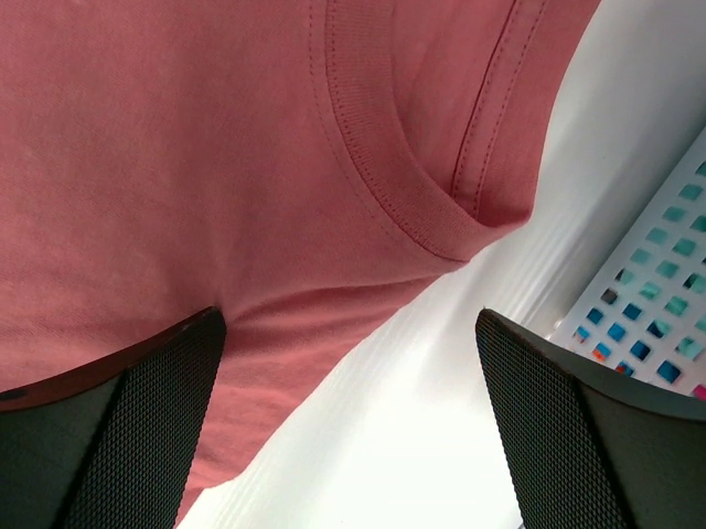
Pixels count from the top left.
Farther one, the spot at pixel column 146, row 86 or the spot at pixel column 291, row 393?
spot at pixel column 291, row 393
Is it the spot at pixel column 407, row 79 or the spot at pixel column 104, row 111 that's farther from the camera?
spot at pixel column 407, row 79
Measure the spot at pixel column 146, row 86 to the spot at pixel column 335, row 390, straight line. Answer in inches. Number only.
5.3
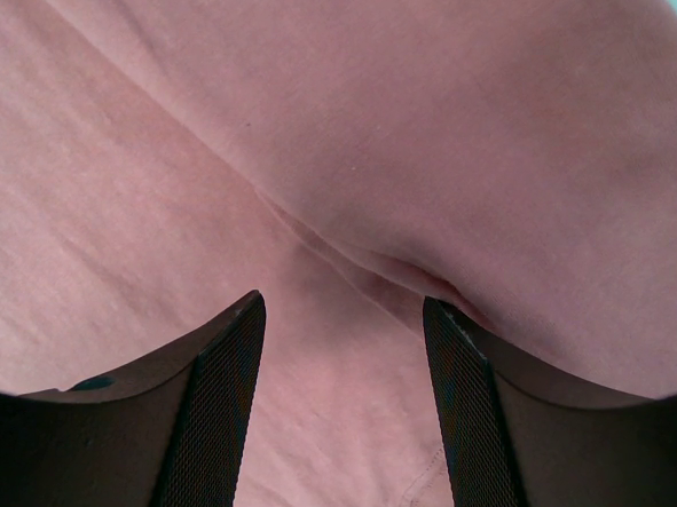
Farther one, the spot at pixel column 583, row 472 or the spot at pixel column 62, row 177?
spot at pixel column 62, row 177
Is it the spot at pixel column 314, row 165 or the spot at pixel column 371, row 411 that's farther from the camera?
spot at pixel column 371, row 411
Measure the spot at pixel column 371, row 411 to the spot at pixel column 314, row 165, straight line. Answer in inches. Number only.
4.2
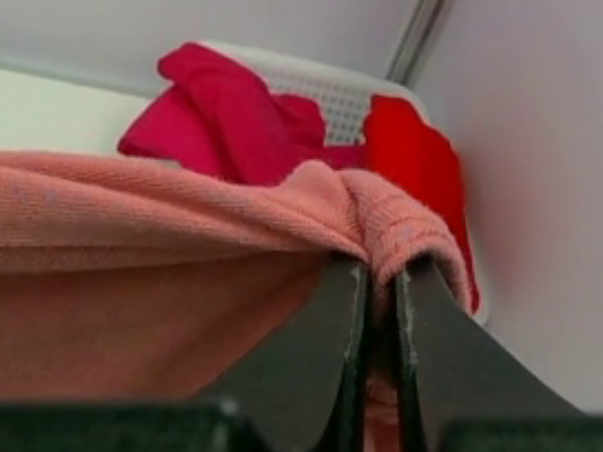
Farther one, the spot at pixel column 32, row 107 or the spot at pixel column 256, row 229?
spot at pixel column 32, row 107
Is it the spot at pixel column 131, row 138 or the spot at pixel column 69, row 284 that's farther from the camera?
spot at pixel column 131, row 138
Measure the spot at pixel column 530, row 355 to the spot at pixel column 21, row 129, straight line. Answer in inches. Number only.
21.0
